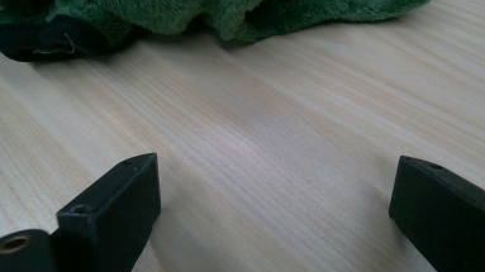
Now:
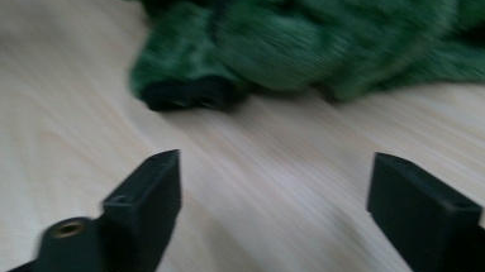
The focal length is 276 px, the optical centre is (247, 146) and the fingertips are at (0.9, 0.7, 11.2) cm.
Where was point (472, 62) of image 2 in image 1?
[365, 0]
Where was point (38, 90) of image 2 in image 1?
out of view
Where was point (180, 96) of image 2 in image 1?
[37, 43]
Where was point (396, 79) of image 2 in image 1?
[292, 19]
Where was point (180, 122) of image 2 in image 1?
[56, 76]
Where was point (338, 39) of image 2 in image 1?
out of view
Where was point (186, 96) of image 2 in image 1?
[43, 43]
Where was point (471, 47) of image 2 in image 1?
out of view
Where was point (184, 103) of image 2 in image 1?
[47, 51]
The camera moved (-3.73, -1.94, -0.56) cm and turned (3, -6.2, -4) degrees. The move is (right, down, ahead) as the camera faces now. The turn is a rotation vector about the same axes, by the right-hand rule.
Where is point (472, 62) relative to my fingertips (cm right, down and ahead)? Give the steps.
Match in image 1: (365, 0)
Lens distortion: small
Corrected for the turn = (365, 0) rotated by (-3, 6.2, 4) degrees = (408, 20)
Disparity in x = 408 − 472 = -64 px
Pixels from centre = 408 − 247 = 161 px
Depth = (focal length × move right − pixels from centre × move ahead) / disparity = (276 × (-3.73) − 161 × (-0.56)) / (-64) = (-1029.48 − (-90.16)) / (-64) = -939.32 / (-64) = 14.7 cm
Right of the camera = (x − centre x) × depth / focal length = (472 − 247) × 14.7 / 276 = 12.0 cm
Down from the camera = (y − centre y) × depth / focal length = (62 − 146) × 14.7 / 276 = -4.5 cm
From the fingertips = (right, down, depth) − fingertips = (12.0, -4.5, 14.7) − (0.9, 0.7, 11.2) = (11.1, -5.2, 3.5) cm
Between the fingers? no
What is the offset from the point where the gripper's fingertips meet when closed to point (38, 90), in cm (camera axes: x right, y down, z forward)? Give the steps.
Match in image 1: out of view, so can't triangulate
Depth ≈ 16.9 cm
Right of the camera = (x − centre x) × depth / focal length = (38 − 247) × 16.9 / 276 = -12.8 cm
Down from the camera = (y − centre y) × depth / focal length = (90 − 146) × 16.9 / 276 = -3.4 cm
From the fingertips = (right, down, depth) − fingertips = (-12.8, -3.4, 16.9) − (0.9, 0.7, 11.2) = (-13.7, -4.1, 5.7) cm
Between the fingers? no
